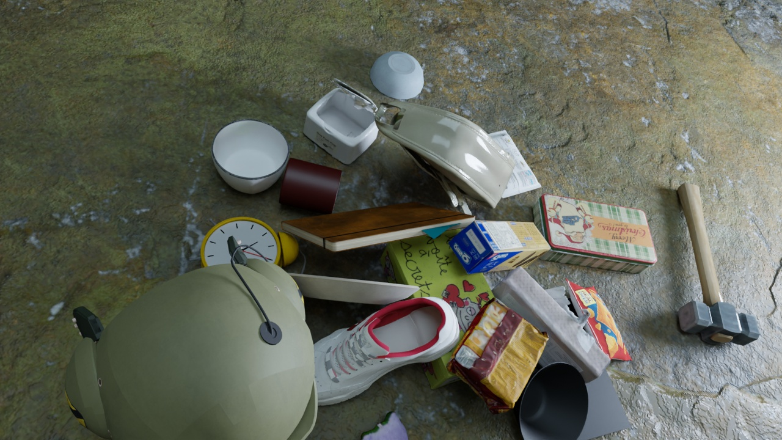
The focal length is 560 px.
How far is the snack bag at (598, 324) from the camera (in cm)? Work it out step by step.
Edge pixels: (573, 282), (620, 360)
True span ≈ 13.9 cm
Apparent span = sqrt((620 - 573)^2 + (360 - 282)^2) = 91 px
Depth = focal length * true span / apparent span = 560 * 13.9 / 91 = 85.5 cm
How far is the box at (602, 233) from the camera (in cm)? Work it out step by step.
Edge pixels: (534, 223), (652, 241)
True span ≈ 20.7 cm
Apparent span = sqrt((652 - 534)^2 + (241 - 223)^2) = 119 px
Depth = focal length * true span / apparent span = 560 * 20.7 / 119 = 97.4 cm
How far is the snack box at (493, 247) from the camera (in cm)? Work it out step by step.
Edge pixels: (450, 247), (545, 239)
True span ≈ 14.3 cm
Apparent span = sqrt((545 - 450)^2 + (247 - 239)^2) = 95 px
Depth = focal length * true span / apparent span = 560 * 14.3 / 95 = 84.3 cm
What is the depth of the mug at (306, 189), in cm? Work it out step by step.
Edge pixels: (282, 179), (337, 192)
True span ≈ 8.9 cm
Apparent span = sqrt((337 - 282)^2 + (192 - 179)^2) = 57 px
Depth = focal length * true span / apparent span = 560 * 8.9 / 57 = 87.4 cm
